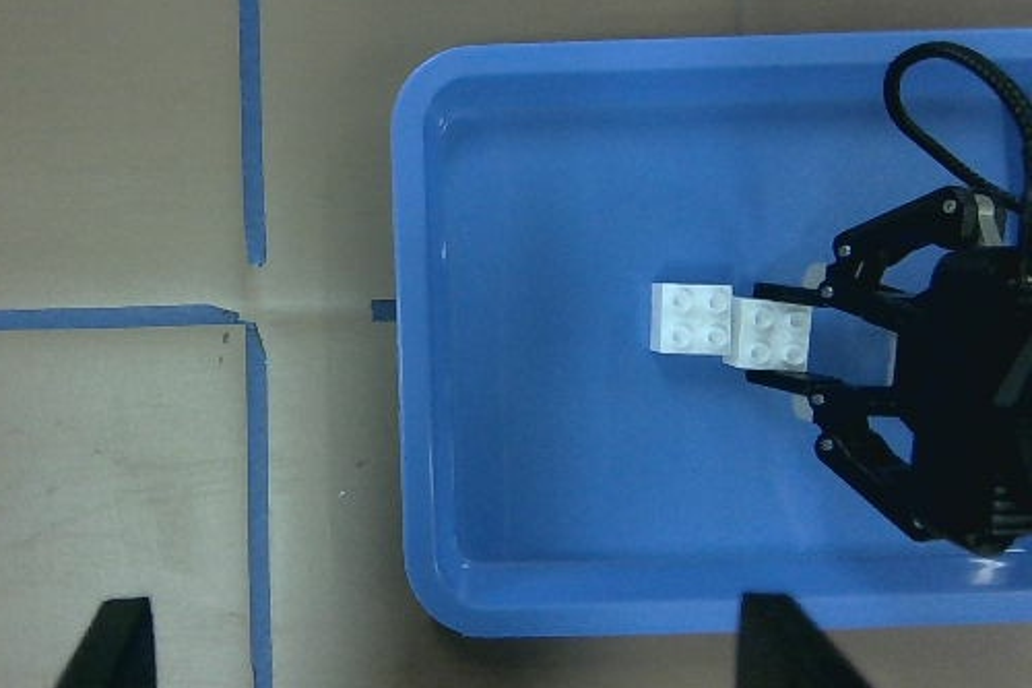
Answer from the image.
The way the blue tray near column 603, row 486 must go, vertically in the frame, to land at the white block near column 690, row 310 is up.
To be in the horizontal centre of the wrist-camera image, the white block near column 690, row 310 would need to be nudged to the left.
